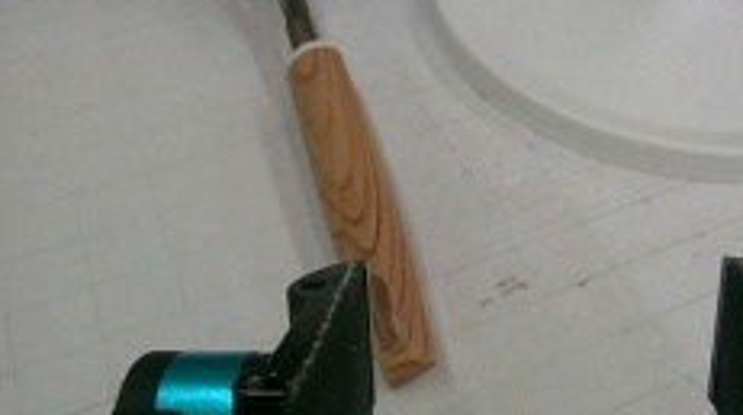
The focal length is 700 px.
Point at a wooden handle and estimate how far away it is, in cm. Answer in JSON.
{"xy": [345, 175], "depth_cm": 20.1}
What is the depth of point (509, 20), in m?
0.26
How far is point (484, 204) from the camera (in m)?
0.22
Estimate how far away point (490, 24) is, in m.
0.26
